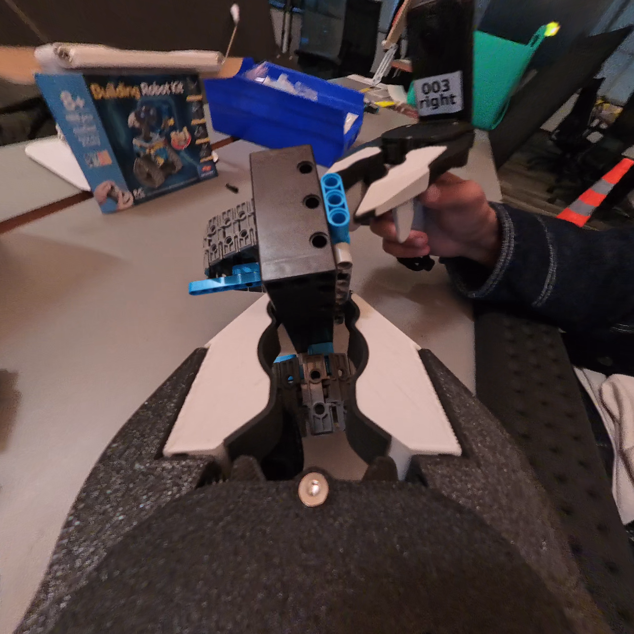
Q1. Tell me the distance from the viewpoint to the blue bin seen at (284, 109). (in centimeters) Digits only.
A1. 49.0

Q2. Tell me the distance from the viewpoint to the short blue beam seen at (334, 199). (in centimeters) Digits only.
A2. 9.5

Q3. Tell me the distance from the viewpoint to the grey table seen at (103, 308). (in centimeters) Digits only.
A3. 24.0

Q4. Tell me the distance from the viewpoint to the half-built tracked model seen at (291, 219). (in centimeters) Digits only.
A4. 8.9

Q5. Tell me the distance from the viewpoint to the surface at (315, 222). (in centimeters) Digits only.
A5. 8.8

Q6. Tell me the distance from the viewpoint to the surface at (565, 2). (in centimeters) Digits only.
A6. 374.3

